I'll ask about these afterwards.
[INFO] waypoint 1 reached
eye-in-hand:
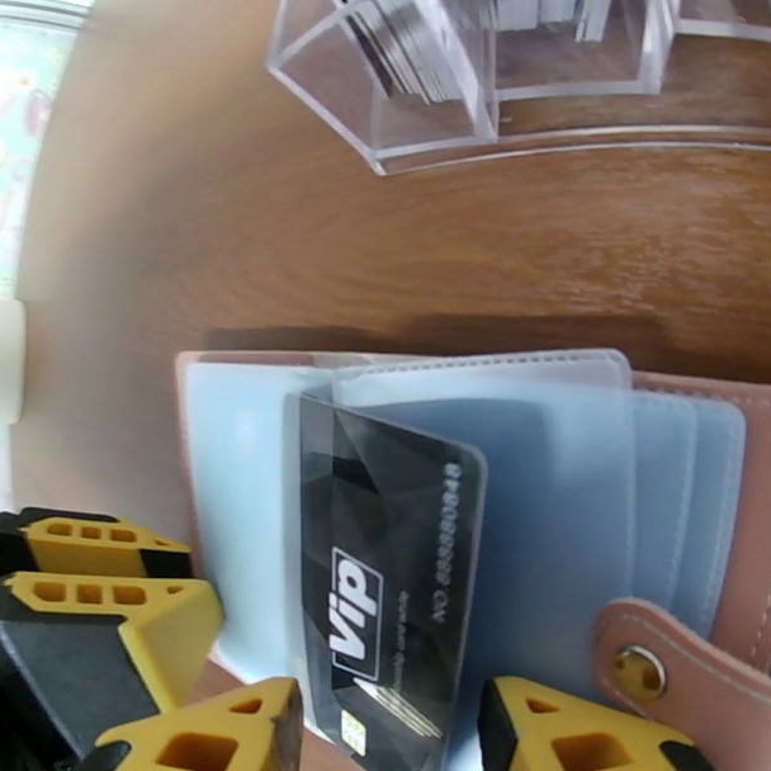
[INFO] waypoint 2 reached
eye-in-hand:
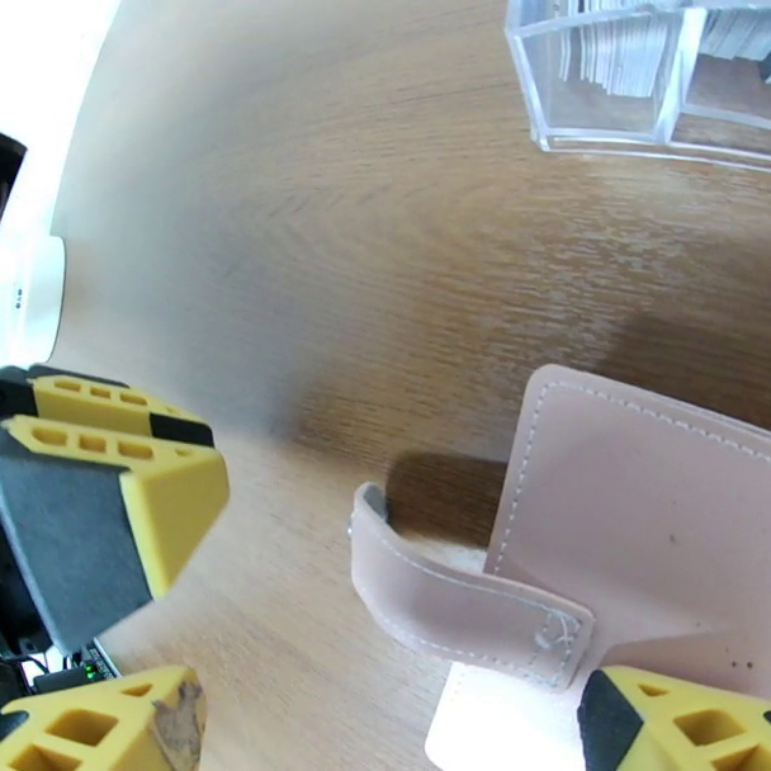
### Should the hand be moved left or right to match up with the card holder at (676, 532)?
right

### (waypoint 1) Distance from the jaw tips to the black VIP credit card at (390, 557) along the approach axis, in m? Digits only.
0.010

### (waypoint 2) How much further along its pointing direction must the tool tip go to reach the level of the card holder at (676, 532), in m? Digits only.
0.008

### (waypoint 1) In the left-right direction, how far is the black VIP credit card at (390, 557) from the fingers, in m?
0.006 to the left

